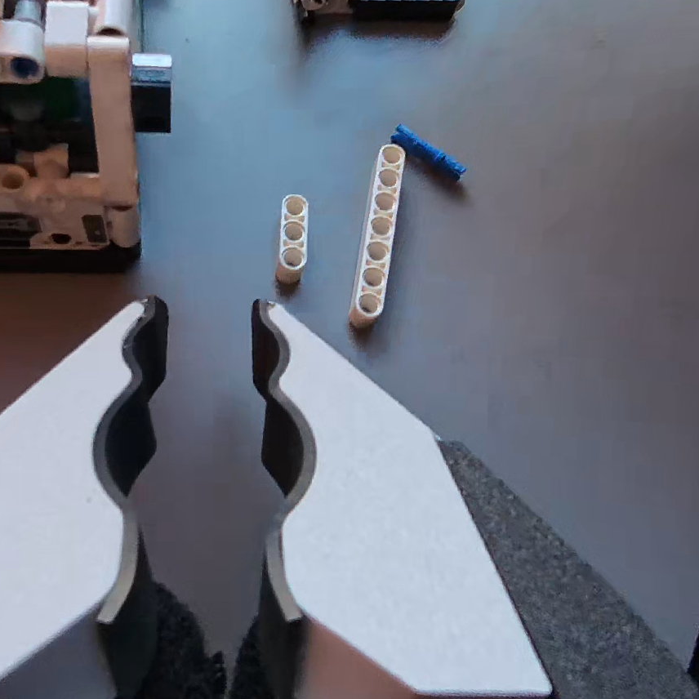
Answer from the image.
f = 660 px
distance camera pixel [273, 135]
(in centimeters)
around 20cm
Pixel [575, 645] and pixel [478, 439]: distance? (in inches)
around 4in
